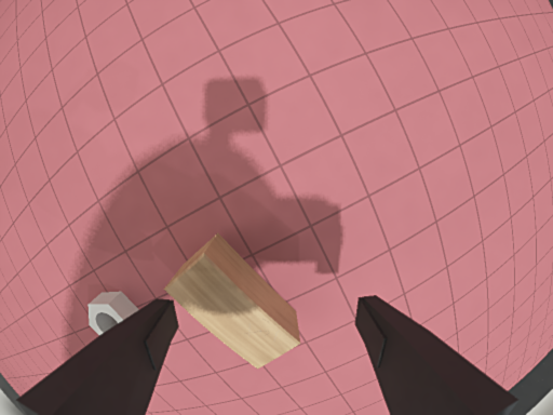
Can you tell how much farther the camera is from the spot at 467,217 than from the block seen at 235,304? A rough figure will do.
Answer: 3cm
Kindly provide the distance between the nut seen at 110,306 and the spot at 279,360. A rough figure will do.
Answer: 13cm
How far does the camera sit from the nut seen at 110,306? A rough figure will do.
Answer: 15cm
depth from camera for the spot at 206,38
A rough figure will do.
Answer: 13cm
